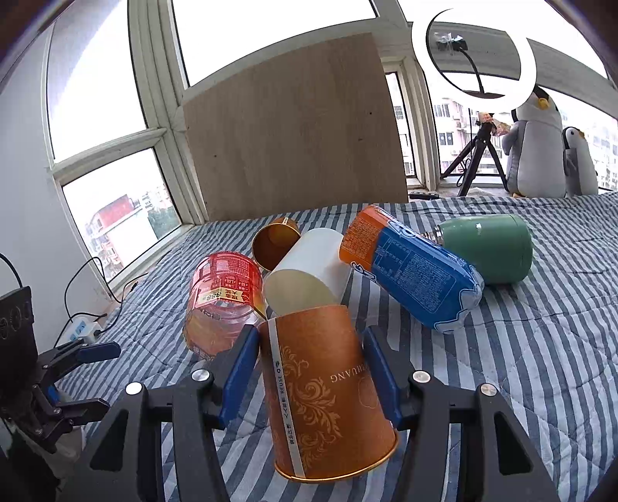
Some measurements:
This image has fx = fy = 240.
In the actual world, the spot at pixel 221,436 is how far from the spot at pixel 496,272? Answer in centimeters. Tell me briefly.
~29.3 centimetres

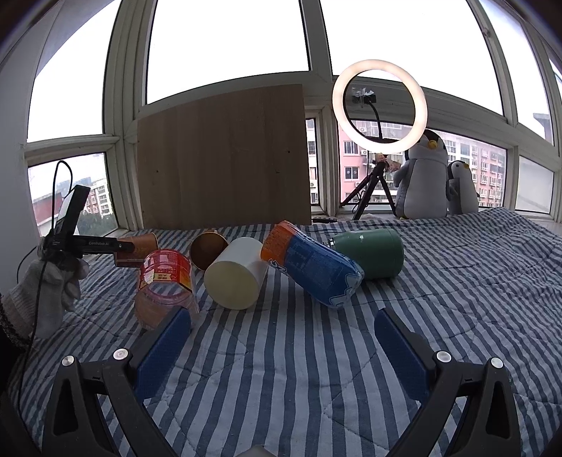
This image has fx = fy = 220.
In the actual world, the spot at pixel 447,147 is how far from the spot at pixel 355,339? Answer in centimeters. Tell me briefly.
~77.7 centimetres

